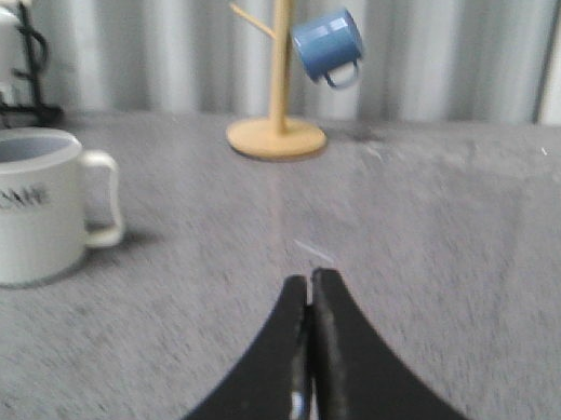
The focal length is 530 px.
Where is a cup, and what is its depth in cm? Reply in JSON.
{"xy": [27, 234], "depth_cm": 37.2}
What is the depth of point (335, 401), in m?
0.071
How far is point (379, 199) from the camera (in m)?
0.542
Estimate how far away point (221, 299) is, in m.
0.381
